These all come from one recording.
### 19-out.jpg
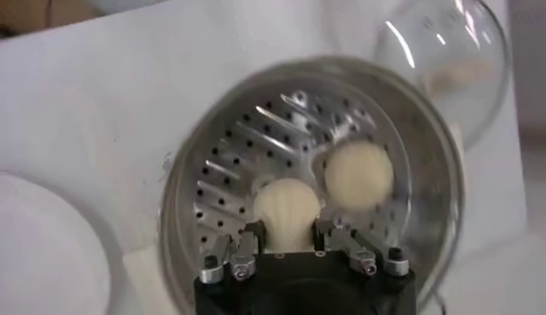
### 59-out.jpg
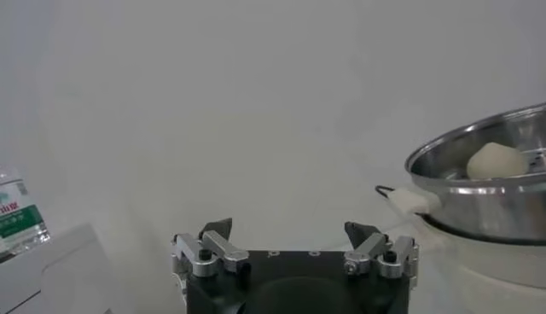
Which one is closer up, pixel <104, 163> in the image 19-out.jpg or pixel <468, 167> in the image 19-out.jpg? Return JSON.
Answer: {"estimate": "pixel <104, 163> in the image 19-out.jpg"}
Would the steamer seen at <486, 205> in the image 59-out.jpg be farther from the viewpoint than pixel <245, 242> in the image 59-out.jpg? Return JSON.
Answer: {"estimate": false}
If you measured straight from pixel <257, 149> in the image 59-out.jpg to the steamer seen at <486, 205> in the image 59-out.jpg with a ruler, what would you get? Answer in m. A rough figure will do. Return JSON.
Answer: {"estimate_m": 0.49}
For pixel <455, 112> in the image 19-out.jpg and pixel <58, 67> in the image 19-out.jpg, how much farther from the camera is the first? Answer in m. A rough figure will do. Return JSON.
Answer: {"estimate_m": 0.15}
